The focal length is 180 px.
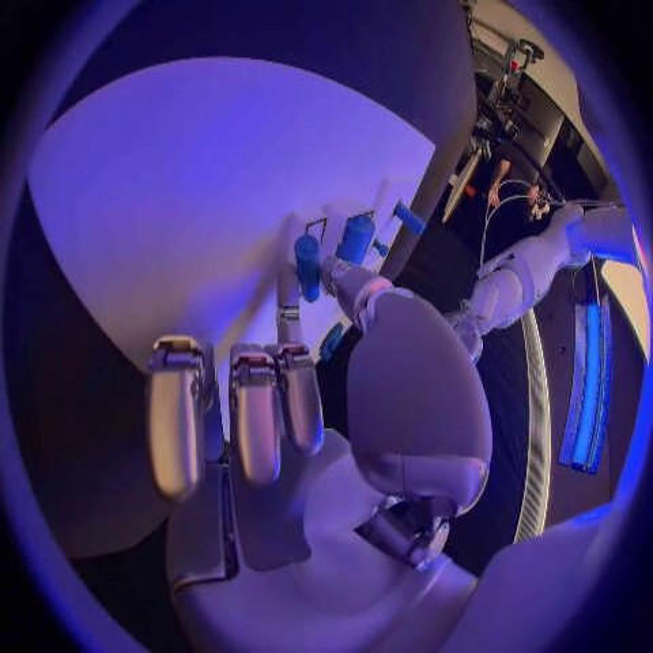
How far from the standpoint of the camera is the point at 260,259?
4.30 inches

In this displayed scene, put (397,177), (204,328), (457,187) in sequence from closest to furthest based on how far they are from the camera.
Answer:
(204,328)
(397,177)
(457,187)

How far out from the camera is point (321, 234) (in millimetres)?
120

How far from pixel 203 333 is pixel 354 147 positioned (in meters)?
0.14

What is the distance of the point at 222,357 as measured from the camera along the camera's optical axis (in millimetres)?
130

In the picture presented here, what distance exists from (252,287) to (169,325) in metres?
0.06

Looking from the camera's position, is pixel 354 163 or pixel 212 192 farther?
pixel 354 163

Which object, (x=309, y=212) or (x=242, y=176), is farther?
(x=309, y=212)

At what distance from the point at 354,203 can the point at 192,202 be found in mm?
120

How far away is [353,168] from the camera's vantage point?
119 mm

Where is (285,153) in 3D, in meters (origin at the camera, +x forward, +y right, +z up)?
(0.077, -0.019, 0.070)

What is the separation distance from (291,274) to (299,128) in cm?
7.6

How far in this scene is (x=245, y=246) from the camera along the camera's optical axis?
94 millimetres

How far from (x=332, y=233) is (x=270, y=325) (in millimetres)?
85

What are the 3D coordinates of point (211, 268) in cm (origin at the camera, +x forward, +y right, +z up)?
(8.4, -5.7, 2.4)

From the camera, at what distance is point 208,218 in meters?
0.07

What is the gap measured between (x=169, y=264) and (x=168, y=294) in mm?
13

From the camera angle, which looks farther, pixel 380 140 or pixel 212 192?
pixel 380 140

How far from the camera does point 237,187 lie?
0.07m

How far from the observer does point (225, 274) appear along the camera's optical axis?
0.09 m

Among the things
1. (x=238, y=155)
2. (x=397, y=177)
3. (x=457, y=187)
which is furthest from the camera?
(x=457, y=187)

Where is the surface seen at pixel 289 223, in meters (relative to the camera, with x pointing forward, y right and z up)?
(0.110, -0.021, 0.052)

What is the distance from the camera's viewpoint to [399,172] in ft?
0.57
